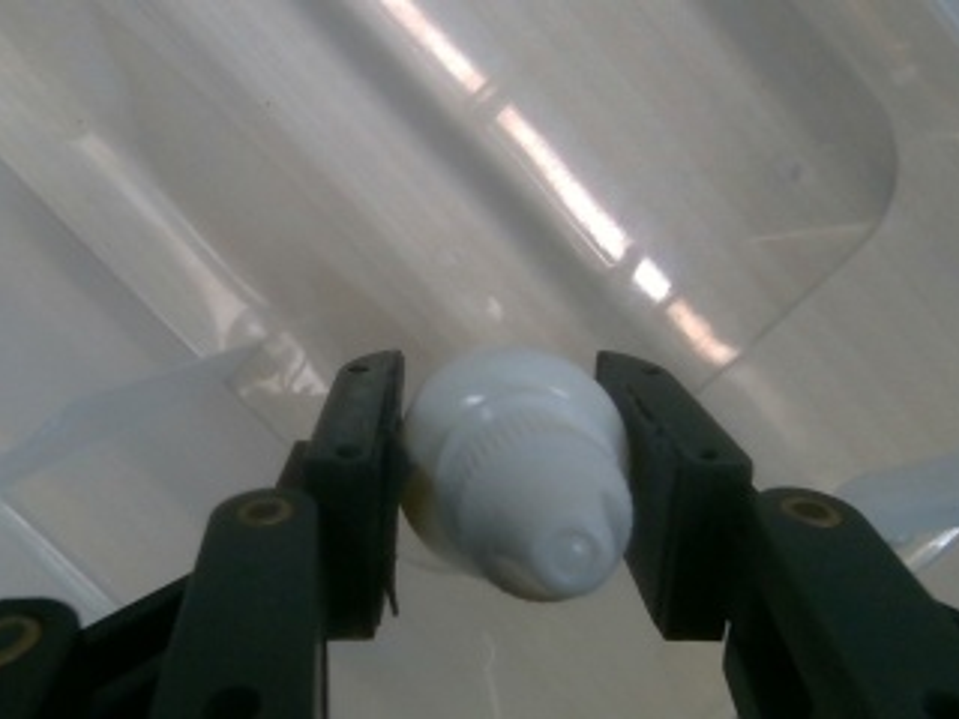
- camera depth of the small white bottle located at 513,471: 7.3 centimetres
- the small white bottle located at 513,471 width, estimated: 2.7 centimetres
